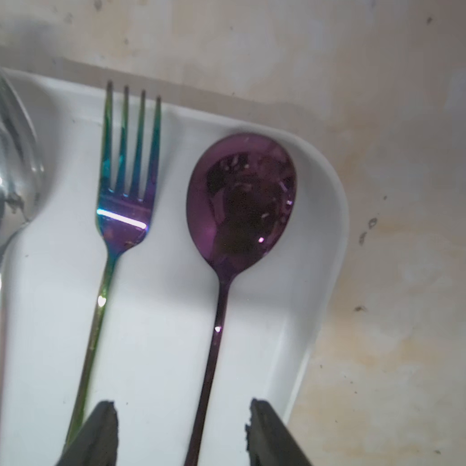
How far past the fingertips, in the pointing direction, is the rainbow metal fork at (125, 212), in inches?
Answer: The rainbow metal fork at (125, 212): 2 inches.
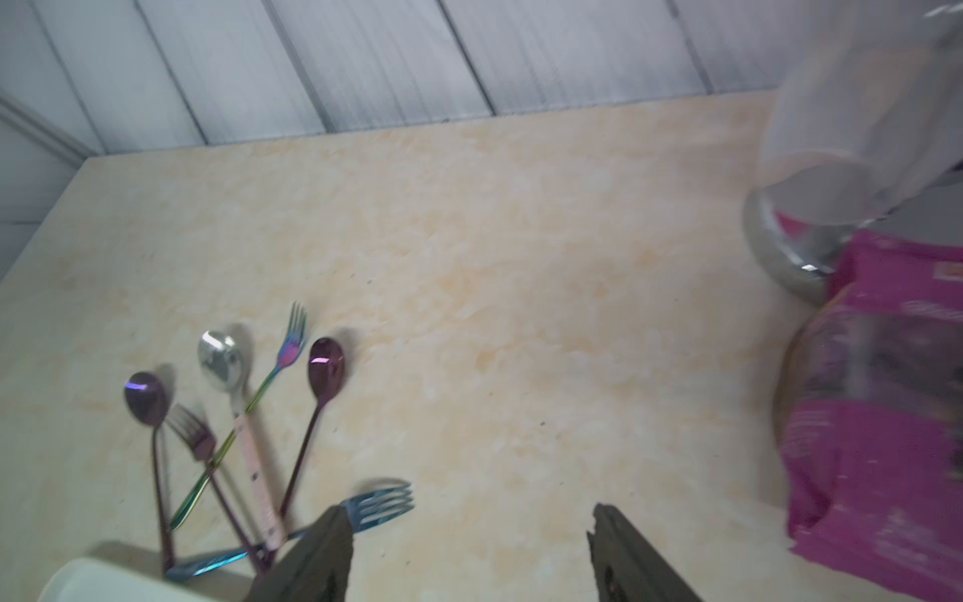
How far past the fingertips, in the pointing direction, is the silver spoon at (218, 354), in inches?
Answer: The silver spoon at (218, 354): 8 inches.
